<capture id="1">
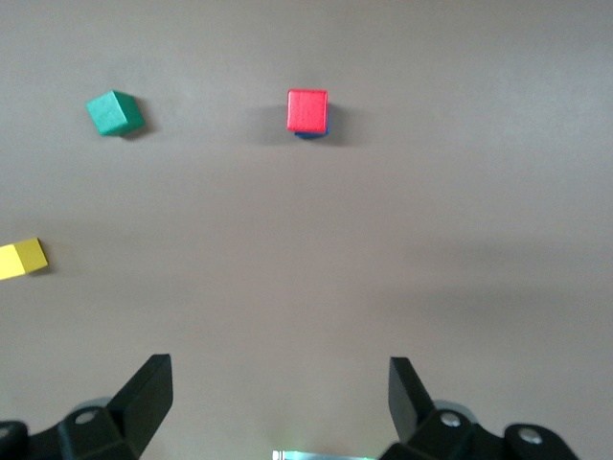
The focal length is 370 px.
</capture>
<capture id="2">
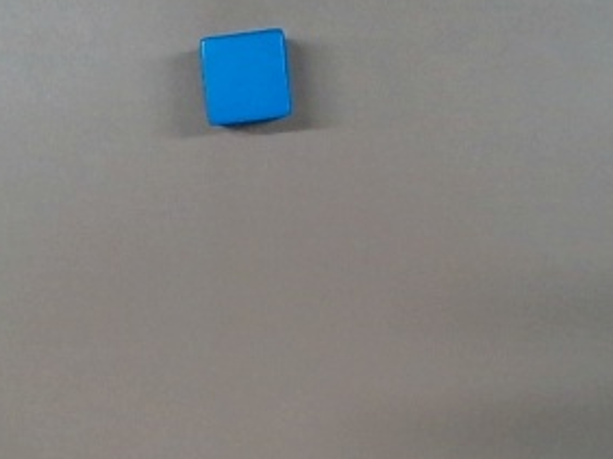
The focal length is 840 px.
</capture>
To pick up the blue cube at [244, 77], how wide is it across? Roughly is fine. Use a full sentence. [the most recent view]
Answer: Width-wise, the blue cube at [244, 77] comes in at 0.05 m.
